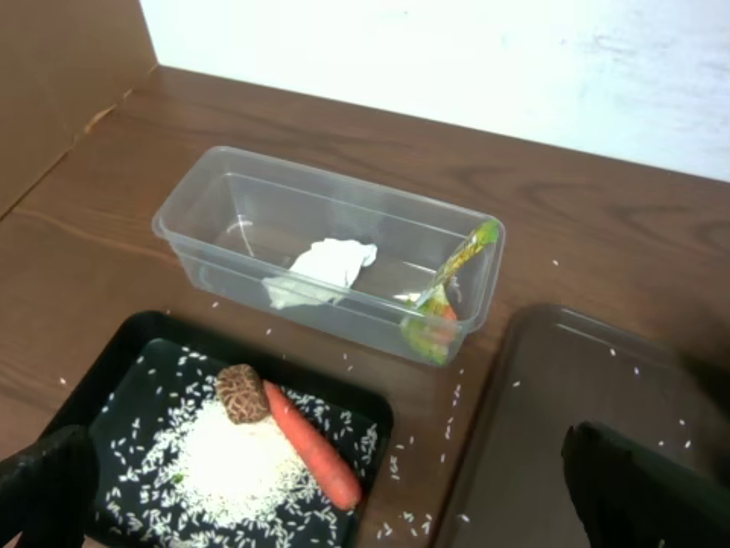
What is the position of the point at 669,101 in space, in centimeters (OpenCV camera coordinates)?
(35.9, -20.4, 60.4)

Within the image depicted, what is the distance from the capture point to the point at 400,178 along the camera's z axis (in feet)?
2.112

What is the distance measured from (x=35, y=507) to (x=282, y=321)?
439 millimetres

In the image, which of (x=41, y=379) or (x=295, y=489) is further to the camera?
(x=41, y=379)

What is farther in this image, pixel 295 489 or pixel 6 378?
pixel 6 378

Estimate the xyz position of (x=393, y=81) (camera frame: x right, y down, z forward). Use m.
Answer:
(0.038, -0.267, 0.690)

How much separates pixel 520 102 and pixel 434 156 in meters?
0.130

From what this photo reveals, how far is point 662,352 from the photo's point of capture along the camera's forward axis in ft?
1.656

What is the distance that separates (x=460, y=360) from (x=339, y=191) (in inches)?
8.26

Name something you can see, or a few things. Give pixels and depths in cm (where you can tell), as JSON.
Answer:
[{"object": "wrapper", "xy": [435, 328], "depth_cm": 42.2}, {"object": "black tray", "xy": [119, 382], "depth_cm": 45.3}, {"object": "clear tub", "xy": [195, 215]}, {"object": "carrot", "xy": [307, 448], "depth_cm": 41.1}, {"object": "napkin", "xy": [327, 264], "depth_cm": 52.7}]

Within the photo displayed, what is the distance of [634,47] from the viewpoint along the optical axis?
1.873 feet

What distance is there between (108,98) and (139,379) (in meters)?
0.466

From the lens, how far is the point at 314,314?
0.483 meters

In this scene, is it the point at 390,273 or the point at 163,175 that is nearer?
the point at 390,273

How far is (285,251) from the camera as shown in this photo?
1.839 ft

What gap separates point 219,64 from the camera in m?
0.752

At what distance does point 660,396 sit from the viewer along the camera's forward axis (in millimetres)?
478

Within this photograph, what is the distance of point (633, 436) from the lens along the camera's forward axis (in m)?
0.454
